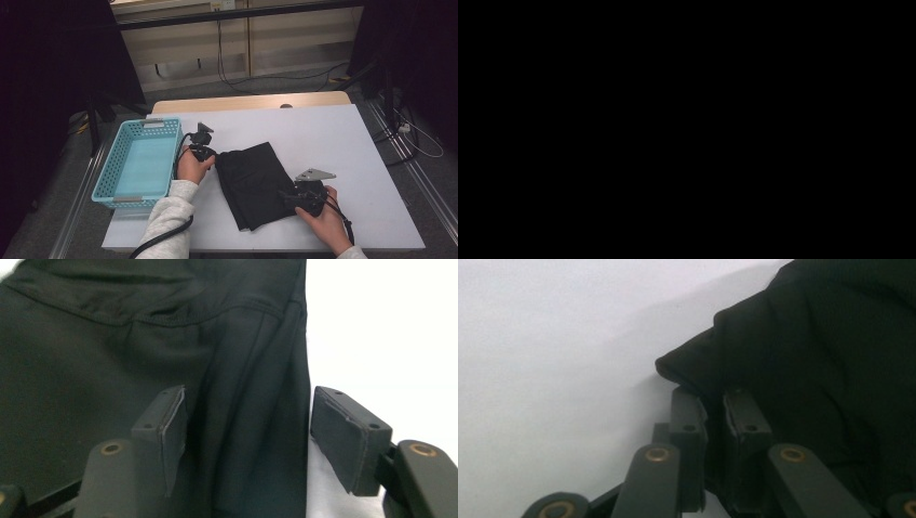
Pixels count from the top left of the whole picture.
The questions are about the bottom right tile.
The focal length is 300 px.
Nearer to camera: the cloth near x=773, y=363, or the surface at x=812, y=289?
cloth near x=773, y=363
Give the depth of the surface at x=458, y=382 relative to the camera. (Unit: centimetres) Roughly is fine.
10
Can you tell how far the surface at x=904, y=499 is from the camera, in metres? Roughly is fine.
0.06
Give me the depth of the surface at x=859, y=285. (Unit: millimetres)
157
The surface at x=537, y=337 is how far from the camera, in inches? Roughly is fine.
4
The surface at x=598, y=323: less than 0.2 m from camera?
yes
